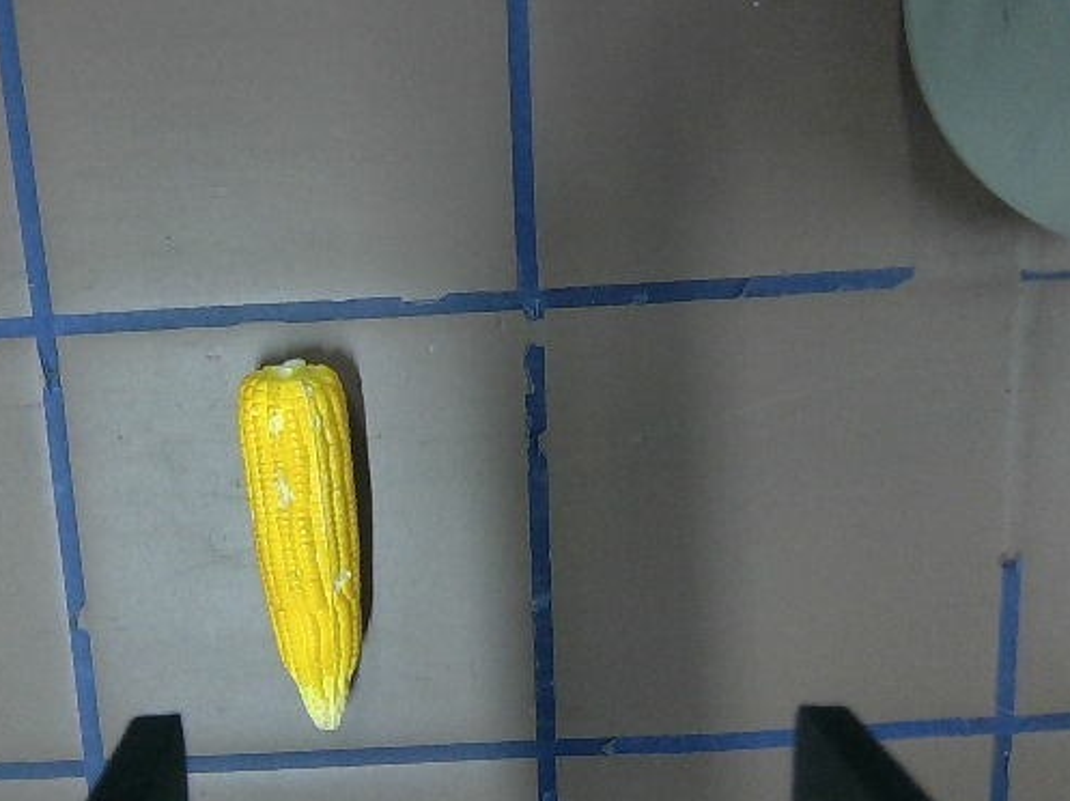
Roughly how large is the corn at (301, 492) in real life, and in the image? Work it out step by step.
Physical size ≈ 18.6 cm
Opposite edges: (286, 363), (329, 729)
Apparent size = √((329 − 286)² + (729 − 363)²) = 369 px
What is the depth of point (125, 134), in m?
0.473
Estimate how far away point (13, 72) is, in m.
0.468
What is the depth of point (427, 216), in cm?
47.9
